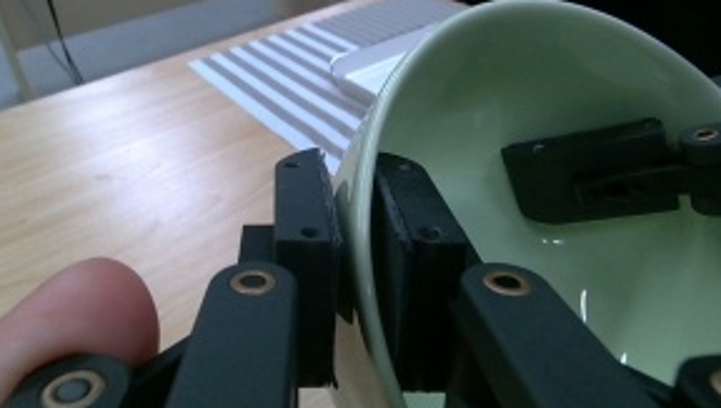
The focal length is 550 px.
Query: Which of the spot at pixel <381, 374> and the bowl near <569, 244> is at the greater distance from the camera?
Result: the bowl near <569, 244>
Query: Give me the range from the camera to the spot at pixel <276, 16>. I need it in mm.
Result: 2403mm
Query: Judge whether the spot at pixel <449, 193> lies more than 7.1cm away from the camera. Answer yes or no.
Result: yes
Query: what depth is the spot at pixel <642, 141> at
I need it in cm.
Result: 12.9cm
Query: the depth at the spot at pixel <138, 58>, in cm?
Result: 212.4cm
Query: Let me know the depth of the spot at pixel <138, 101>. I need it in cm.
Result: 46.9cm
